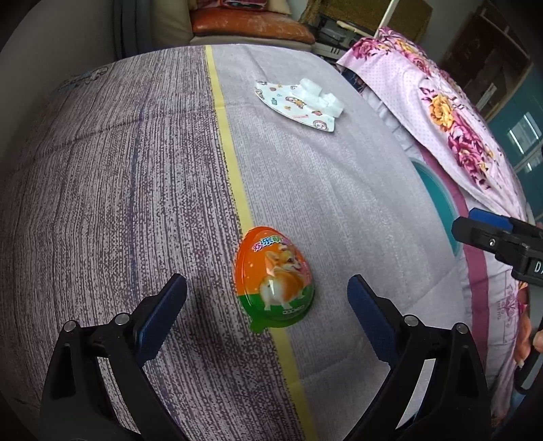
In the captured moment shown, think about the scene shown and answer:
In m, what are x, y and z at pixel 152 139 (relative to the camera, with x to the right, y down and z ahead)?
(-0.105, -0.076, 0.163)

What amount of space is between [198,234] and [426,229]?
242 millimetres

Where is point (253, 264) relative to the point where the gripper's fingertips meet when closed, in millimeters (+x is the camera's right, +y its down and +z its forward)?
(-7, -9, -8)

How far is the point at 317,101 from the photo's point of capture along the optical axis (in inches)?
8.56

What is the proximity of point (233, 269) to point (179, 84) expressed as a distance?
233 millimetres

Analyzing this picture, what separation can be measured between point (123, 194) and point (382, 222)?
23.0cm

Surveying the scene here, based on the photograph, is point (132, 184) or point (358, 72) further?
point (358, 72)

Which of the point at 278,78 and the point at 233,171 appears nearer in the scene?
the point at 233,171

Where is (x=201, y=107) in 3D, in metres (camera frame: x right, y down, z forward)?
(-0.068, -0.120, 0.190)

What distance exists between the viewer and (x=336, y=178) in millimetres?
186

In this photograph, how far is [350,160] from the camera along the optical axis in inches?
7.97

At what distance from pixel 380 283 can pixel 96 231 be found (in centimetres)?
23.3

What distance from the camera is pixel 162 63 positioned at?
0.225 m

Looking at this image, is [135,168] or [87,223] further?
[135,168]

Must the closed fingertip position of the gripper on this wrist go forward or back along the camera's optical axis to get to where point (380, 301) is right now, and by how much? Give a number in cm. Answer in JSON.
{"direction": "back", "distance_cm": 4.8}

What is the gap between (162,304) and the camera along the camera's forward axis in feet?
0.266

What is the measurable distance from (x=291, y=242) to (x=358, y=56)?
0.789 meters

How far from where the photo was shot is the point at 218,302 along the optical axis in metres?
0.124

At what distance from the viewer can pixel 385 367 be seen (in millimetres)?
121

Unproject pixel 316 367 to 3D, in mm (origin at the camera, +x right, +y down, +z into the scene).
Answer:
(35, 102, 115)

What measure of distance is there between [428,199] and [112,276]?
344mm

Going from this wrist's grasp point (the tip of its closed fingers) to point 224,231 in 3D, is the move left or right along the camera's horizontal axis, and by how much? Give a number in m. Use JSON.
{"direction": "left", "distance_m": 0.029}

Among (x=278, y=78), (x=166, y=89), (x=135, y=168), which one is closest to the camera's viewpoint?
(x=135, y=168)

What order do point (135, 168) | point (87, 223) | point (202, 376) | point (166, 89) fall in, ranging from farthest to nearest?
point (166, 89)
point (135, 168)
point (87, 223)
point (202, 376)

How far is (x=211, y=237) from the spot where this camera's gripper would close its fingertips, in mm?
45

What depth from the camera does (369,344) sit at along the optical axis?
12.8 cm

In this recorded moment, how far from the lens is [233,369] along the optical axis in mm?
107
